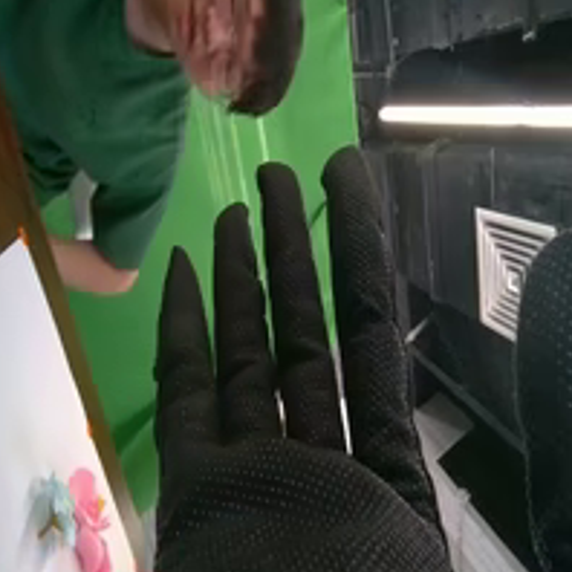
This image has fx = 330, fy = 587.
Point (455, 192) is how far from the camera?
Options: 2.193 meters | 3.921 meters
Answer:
2.193 meters
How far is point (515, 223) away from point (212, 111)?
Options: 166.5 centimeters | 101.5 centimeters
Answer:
166.5 centimeters
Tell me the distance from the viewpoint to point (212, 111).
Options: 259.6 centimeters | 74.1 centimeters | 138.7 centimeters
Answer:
138.7 centimeters
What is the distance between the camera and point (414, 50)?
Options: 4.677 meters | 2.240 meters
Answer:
2.240 meters
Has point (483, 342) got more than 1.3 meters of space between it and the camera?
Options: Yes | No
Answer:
Yes
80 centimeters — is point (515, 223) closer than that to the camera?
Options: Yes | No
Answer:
No
